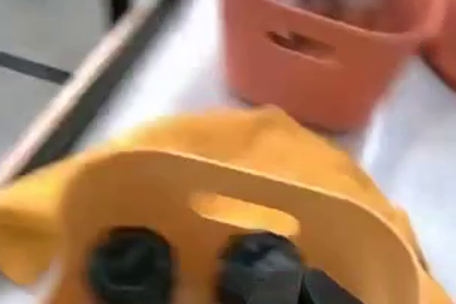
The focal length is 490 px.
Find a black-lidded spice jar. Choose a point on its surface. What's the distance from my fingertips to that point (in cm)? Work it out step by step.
Where the fingertips would meet: pixel (301, 294), depth: about 11.0 cm
Black-lidded spice jar: pixel (130, 273), depth: about 22.5 cm
Forward = object depth - fingertip depth = 22.5 - 11.0 = 11.5 cm
Right of the fingertips: about -6.8 cm
Down from the fingertips: about 1.0 cm
Distance = sqrt(forward^2 + right^2 + down^2) = sqrt(11.5^2 + (-6.8)^2 + 1.0^2) = 13.4 cm
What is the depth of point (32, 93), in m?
1.600
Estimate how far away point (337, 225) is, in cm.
26.7
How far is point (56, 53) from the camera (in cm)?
174.0
